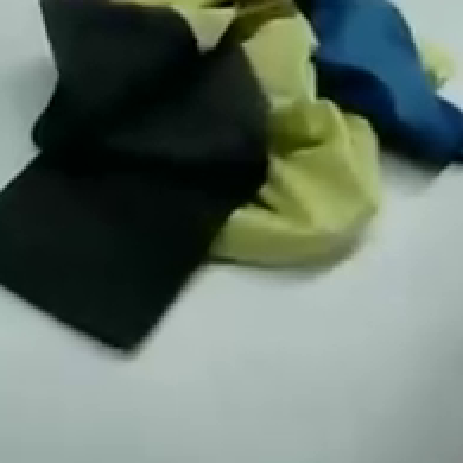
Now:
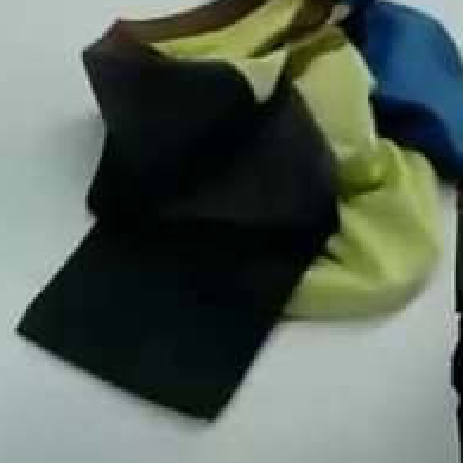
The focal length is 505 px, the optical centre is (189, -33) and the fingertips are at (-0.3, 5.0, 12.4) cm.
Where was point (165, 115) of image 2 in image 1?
[111, 55]
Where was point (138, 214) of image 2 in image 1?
[79, 147]
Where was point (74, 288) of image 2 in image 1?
[11, 212]
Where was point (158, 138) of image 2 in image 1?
[103, 77]
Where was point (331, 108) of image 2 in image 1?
[272, 63]
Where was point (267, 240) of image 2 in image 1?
[198, 177]
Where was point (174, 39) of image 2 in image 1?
out of view
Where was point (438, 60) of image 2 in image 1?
[389, 38]
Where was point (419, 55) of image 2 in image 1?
[370, 31]
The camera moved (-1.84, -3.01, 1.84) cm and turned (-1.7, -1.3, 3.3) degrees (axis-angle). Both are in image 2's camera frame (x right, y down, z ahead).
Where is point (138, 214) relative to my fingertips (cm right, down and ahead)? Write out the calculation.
In image 1: (79, 147)
Lens distortion: too large to triangulate
Depth ~ 20.3 cm
Right of the camera ~ -2.2 cm
Down from the camera ~ 10.9 cm
From the fingertips = (right, down, depth) - fingertips = (-2.2, 10.9, 20.3) - (-0.3, 5.0, 12.4) = (-1.9, 5.9, 7.9) cm
If I closed now, would that point be between the fingertips? no
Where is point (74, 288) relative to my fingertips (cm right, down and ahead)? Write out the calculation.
In image 1: (11, 212)
Lens distortion: too large to triangulate
Depth ~ 17.5 cm
Right of the camera ~ -4.8 cm
Down from the camera ~ 13.3 cm
From the fingertips = (right, down, depth) - fingertips = (-4.8, 13.3, 17.5) - (-0.3, 5.0, 12.4) = (-4.5, 8.3, 5.1) cm
If I closed now, would that point be between the fingertips? no
